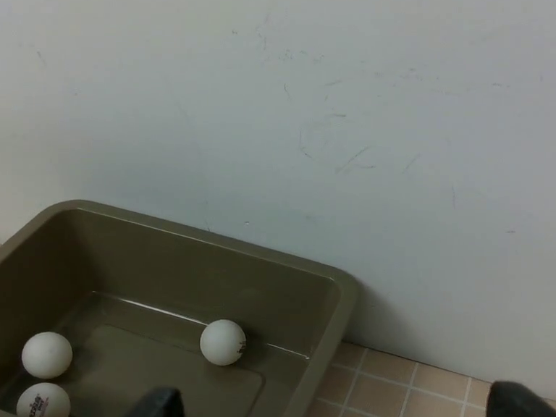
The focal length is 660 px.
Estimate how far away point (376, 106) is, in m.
0.448
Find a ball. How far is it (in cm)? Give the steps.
Pixel: (222, 334)
Opposite edges: (222, 319), (222, 365)
Apparent size = 365 - 319 = 46 px
Actual size ≈ 4.0 cm
Depth = focal length * actual size / apparent size = 660 * 4.0 / 46 = 57.4 cm
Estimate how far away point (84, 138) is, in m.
0.565
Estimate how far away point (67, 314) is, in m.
0.628
